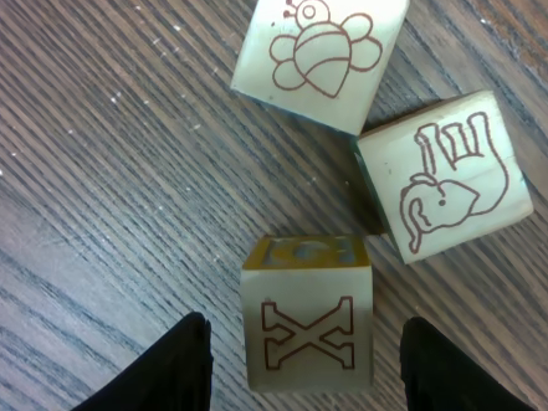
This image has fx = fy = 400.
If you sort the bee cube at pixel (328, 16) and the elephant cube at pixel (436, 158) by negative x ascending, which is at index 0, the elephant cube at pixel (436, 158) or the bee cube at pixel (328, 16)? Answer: The elephant cube
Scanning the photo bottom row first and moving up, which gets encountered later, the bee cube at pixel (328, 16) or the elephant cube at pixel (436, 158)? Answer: The bee cube
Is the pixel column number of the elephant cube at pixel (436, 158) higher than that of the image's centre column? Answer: Yes
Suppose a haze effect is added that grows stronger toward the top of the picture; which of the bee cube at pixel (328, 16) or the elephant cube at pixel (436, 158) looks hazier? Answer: The bee cube
